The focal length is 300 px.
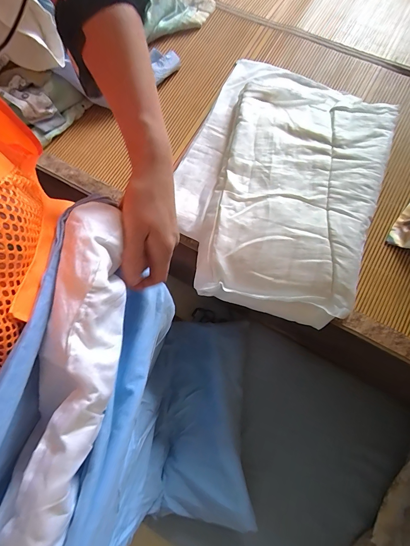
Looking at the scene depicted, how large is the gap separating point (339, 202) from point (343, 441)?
2.435 feet

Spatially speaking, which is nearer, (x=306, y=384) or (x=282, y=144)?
(x=282, y=144)

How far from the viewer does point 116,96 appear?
0.863 ft

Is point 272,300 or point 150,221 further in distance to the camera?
point 272,300

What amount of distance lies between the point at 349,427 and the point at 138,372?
0.907 metres

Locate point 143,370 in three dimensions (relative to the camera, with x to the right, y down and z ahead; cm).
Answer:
(-6.3, 9.9, 30.7)

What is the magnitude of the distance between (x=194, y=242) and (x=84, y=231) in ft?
1.603

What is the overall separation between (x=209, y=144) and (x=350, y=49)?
0.535m

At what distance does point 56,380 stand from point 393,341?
26.49 inches

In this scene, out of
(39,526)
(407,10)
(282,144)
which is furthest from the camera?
(407,10)

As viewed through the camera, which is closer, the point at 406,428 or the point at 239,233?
the point at 239,233

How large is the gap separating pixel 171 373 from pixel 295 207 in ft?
1.967

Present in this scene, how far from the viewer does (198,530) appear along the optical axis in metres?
0.847

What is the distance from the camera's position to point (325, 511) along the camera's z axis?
871 millimetres

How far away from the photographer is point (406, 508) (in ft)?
2.596

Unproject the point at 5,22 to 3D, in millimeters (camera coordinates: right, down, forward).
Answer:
(-434, -546, 656)

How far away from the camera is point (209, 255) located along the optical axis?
68.9cm

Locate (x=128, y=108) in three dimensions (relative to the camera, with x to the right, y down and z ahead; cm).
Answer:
(-6.6, -14.4, 26.2)

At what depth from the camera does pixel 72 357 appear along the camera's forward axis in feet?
0.728

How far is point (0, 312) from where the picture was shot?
8.45 inches

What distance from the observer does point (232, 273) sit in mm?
679

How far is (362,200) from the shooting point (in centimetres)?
68.8

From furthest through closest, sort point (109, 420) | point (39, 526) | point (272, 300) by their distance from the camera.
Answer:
point (272, 300)
point (109, 420)
point (39, 526)
